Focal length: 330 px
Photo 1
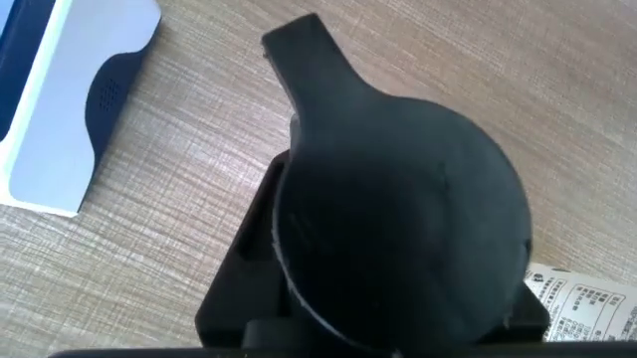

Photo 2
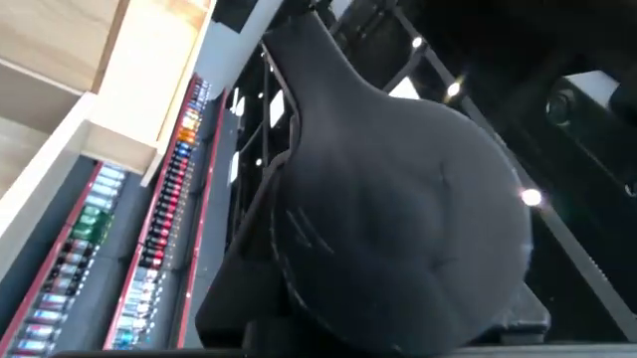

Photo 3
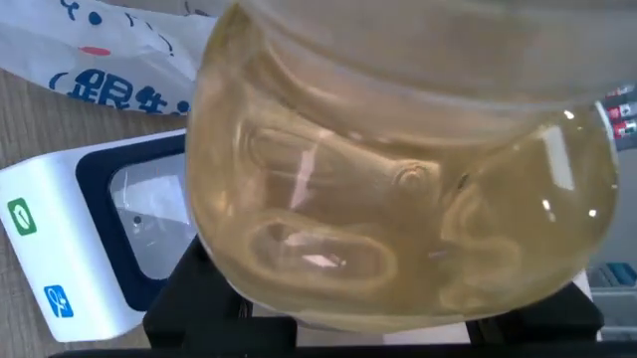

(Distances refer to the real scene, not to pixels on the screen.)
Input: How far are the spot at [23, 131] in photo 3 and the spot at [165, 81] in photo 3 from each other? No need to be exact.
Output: 3 inches
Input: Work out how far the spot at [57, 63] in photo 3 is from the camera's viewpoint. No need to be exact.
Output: 6 inches
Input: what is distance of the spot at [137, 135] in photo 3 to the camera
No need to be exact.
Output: 9 inches
